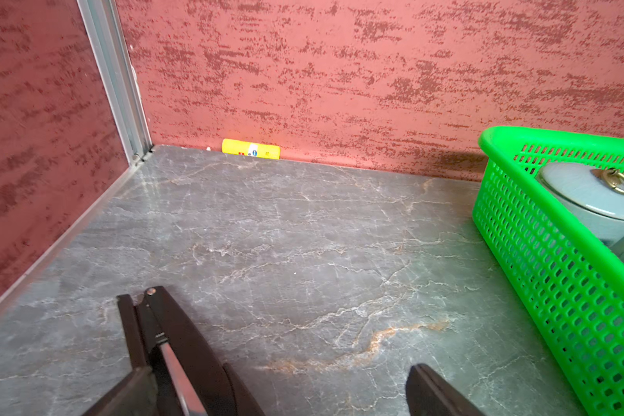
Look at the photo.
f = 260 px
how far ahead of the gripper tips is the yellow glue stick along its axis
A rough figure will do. 39 centimetres in the pointing direction.
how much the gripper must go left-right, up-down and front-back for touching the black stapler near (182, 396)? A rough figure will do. 6 centimetres left, 7 centimetres down and 4 centimetres forward to reach the black stapler near (182, 396).
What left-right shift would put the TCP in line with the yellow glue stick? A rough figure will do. Probably 7 centimetres left.
